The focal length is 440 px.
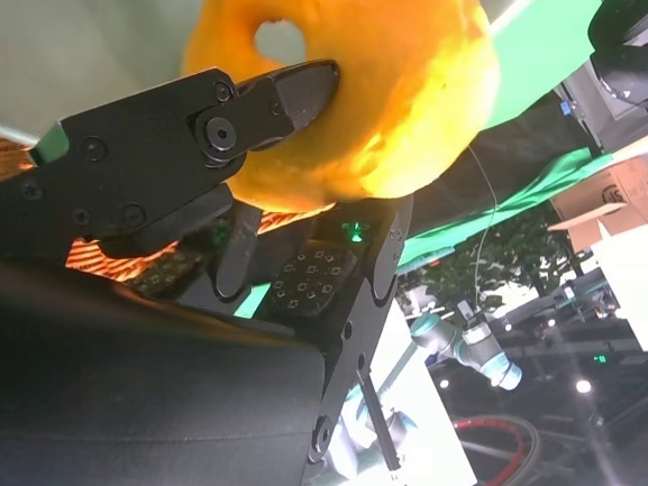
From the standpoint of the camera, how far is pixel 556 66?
548mm

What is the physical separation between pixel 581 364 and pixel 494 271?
1.47 m

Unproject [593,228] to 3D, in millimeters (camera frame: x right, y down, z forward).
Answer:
(1425, -77, 2273)

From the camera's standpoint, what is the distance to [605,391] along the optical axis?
4473mm

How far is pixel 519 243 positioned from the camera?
4.34 m

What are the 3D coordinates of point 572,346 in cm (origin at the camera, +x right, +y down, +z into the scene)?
(269.7, 112.3, 470.1)

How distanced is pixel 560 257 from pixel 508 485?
2.36m

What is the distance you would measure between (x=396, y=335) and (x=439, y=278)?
272.3cm

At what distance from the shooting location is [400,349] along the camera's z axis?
1817 millimetres

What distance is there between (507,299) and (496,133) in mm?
3775

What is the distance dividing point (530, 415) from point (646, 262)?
3.04 meters

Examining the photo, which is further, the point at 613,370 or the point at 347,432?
the point at 613,370

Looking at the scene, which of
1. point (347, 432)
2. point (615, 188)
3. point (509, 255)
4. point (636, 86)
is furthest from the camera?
point (509, 255)

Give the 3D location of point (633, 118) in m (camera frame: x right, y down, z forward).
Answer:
(1.280, -0.515, 1.757)

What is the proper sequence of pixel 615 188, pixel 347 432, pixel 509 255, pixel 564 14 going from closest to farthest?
pixel 564 14 < pixel 347 432 < pixel 615 188 < pixel 509 255

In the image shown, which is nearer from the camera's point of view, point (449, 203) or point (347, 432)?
point (449, 203)

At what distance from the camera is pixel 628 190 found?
200.6 cm

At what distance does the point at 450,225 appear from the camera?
0.98m

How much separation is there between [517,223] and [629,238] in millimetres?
2037

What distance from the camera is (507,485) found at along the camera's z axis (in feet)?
14.46

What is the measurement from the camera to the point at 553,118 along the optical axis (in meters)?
1.07

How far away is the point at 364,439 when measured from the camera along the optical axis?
158.8 centimetres

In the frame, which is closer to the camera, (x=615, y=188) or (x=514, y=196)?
(x=514, y=196)
